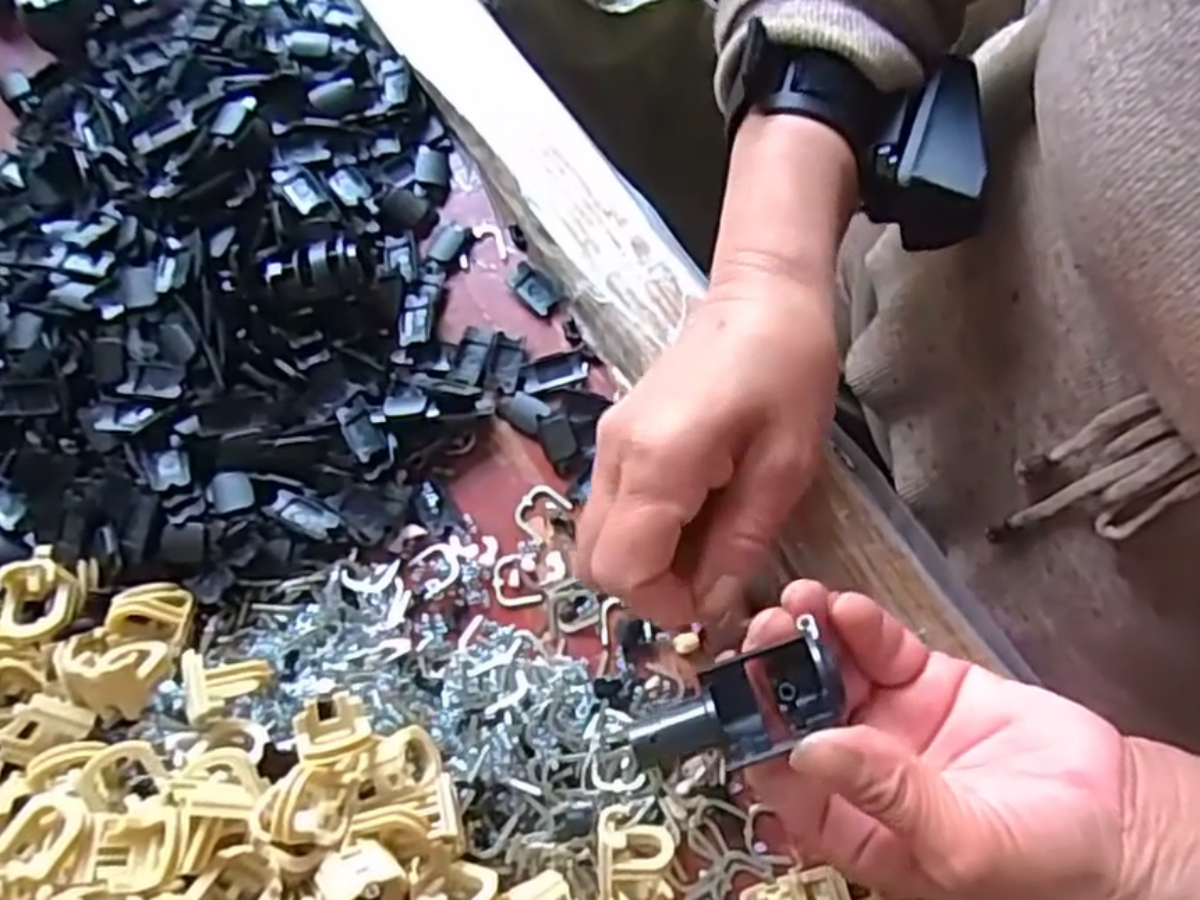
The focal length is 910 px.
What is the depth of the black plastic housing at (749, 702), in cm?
22.8
